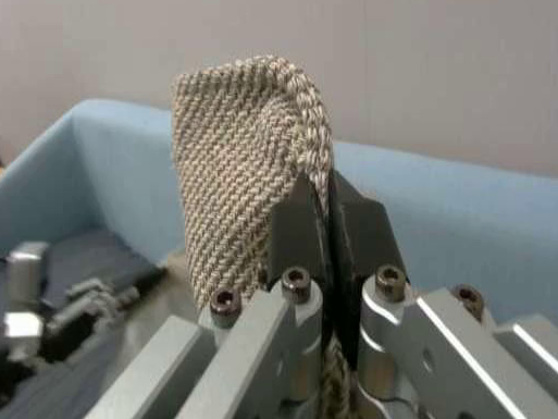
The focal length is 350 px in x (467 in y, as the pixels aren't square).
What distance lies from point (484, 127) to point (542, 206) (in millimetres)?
139

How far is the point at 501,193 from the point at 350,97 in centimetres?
31.1

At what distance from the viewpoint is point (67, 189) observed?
1322 mm

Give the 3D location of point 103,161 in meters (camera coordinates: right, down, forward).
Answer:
(-0.615, -0.127, 1.243)

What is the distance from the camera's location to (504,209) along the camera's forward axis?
0.474 m

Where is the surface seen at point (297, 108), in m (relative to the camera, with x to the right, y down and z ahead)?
(0.008, -0.033, 0.155)

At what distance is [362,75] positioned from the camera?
2.190 ft

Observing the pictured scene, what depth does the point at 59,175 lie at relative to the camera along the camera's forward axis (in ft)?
4.267

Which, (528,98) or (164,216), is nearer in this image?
(528,98)

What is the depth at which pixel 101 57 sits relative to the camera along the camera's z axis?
130.3cm

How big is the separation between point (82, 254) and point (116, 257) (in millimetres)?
145

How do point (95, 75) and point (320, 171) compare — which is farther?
point (95, 75)

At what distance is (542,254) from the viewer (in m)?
0.437

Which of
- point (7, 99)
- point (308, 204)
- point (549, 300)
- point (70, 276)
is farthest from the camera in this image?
point (7, 99)

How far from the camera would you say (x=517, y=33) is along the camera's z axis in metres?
0.492

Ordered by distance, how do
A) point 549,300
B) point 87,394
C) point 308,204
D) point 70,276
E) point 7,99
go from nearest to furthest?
point 308,204 → point 549,300 → point 87,394 → point 70,276 → point 7,99

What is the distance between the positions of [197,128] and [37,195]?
1.366 m

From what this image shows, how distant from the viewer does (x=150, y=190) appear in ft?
3.502

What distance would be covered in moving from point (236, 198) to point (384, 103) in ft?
1.834

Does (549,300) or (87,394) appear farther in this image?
(87,394)

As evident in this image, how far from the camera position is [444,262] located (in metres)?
0.522

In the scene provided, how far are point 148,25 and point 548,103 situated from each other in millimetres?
1019

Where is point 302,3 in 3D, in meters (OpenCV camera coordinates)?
(0.049, -0.314, 0.709)
